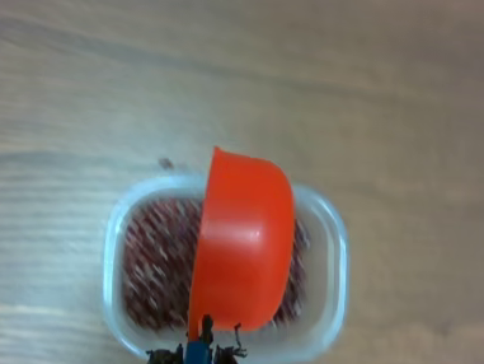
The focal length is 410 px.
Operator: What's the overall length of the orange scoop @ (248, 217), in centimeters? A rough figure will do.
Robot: About 5 centimeters.
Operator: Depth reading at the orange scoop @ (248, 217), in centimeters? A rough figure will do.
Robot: About 12 centimeters.
